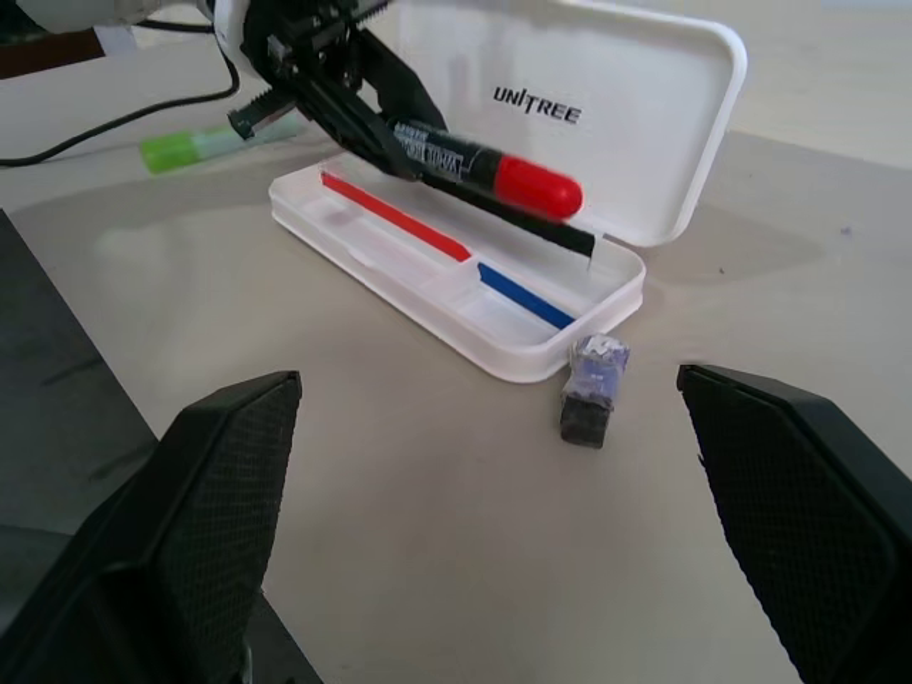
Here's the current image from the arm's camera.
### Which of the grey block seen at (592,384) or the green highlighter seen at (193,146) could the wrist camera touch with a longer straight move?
the green highlighter

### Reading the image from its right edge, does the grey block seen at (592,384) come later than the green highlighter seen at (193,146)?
no

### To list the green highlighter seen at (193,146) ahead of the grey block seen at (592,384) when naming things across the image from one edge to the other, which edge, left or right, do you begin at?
left

